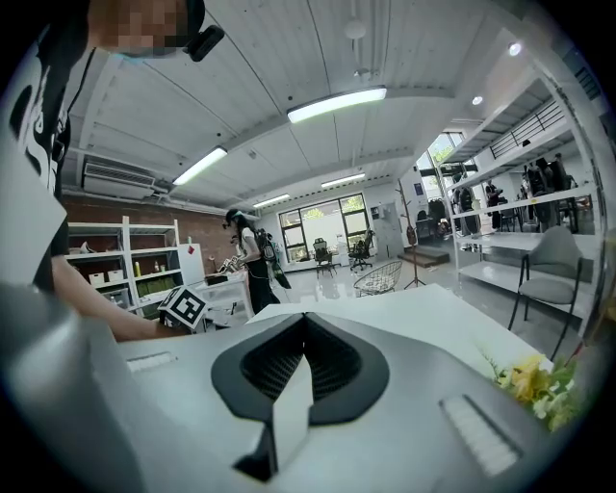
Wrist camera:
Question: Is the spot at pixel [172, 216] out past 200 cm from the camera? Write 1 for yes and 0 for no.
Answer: 1

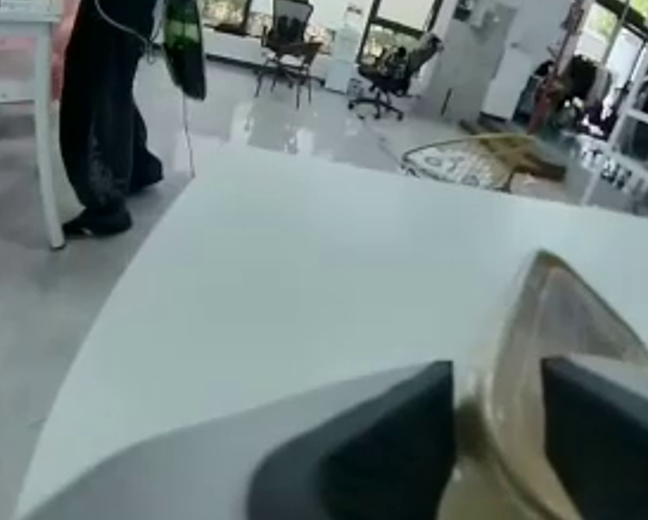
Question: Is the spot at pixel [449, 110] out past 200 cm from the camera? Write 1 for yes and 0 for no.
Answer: 1

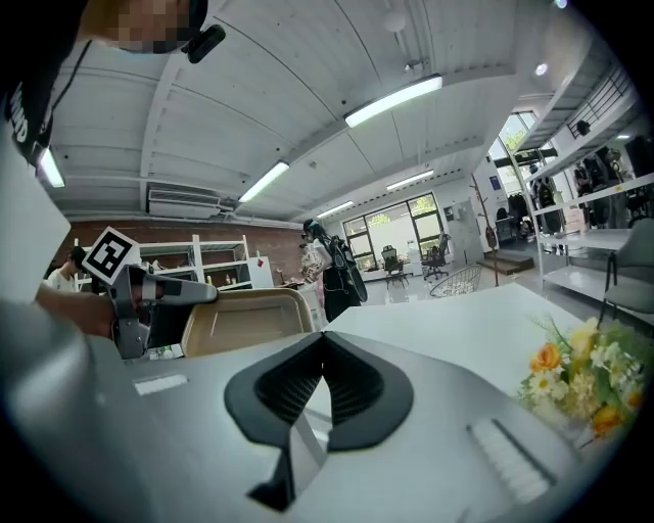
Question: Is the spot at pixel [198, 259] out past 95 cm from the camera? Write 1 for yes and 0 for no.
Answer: 1

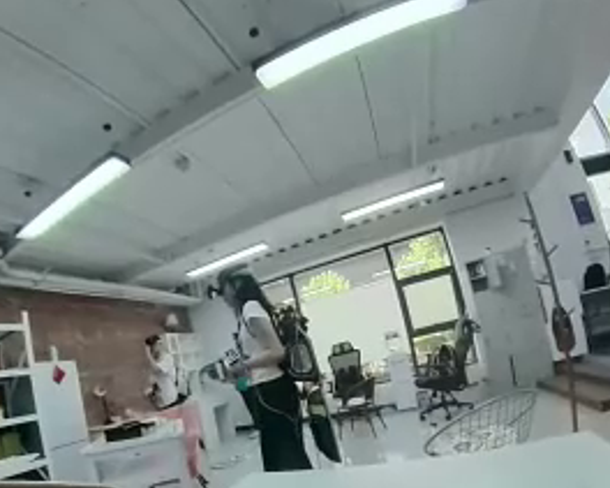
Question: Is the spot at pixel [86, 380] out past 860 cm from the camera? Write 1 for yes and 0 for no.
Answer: 0

